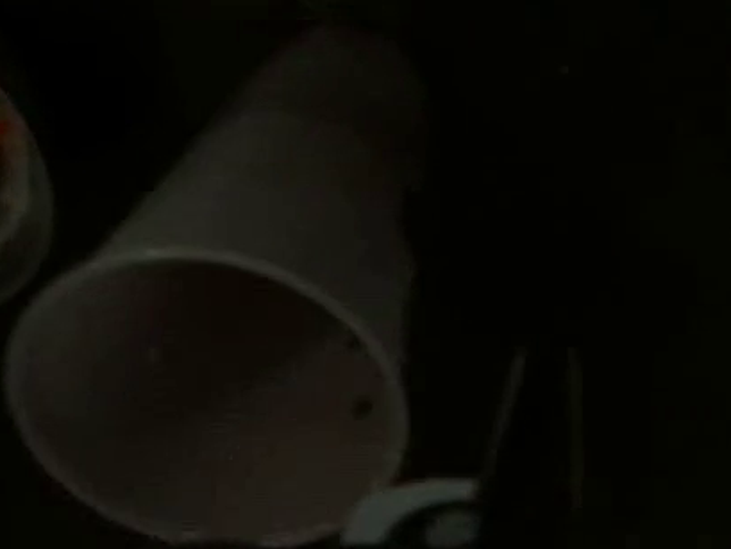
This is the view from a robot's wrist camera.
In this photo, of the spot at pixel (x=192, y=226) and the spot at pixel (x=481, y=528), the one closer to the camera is the spot at pixel (x=481, y=528).
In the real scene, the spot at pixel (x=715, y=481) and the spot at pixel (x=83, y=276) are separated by 32.2 centimetres, point to point.
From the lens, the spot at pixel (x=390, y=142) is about 41.9 centimetres away.
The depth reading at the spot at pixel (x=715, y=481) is 55.8 centimetres.
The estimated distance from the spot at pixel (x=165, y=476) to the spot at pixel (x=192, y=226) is 8.2 centimetres.
